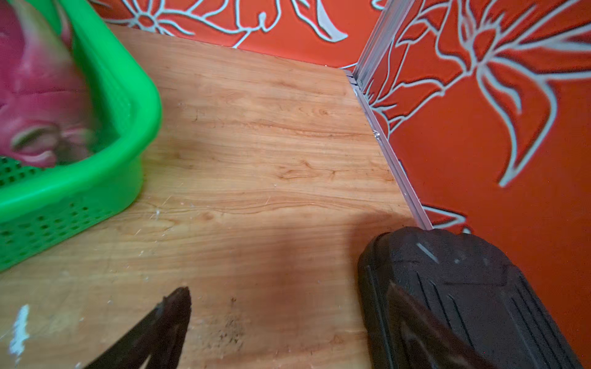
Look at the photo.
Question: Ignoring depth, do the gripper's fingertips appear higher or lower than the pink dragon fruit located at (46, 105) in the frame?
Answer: In the frame, the gripper's fingertips appear lower than the pink dragon fruit located at (46, 105).

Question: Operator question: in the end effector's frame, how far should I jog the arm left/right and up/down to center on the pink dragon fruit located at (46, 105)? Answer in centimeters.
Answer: Move 19 centimeters to the left and 6 centimeters up.

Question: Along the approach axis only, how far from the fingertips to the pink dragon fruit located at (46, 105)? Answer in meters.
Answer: Roughly 0.10 meters.

